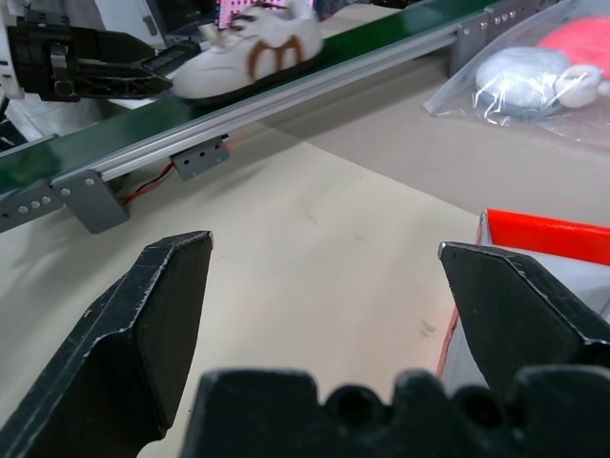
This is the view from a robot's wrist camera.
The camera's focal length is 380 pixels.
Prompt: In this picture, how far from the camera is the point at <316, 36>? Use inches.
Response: 15 inches

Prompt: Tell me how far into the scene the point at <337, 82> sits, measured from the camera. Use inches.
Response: 15 inches

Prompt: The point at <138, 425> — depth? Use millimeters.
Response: 65 millimeters

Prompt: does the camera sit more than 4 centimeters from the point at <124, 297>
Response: Yes

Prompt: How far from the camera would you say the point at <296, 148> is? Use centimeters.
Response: 42 centimeters

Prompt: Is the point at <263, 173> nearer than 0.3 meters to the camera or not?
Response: No

